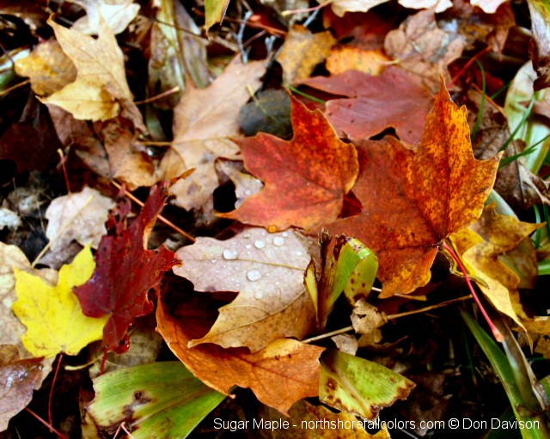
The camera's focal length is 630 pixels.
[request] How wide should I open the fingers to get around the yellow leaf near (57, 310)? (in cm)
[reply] about 6.4 cm
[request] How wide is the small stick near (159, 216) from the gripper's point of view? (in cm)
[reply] about 0.2 cm
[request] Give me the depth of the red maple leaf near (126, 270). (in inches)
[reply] about 13.2 in
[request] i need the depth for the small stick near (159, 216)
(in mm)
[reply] about 359 mm
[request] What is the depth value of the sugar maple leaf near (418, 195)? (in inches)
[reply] about 12.3 in
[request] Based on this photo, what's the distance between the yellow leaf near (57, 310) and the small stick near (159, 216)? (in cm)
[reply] about 7.7 cm
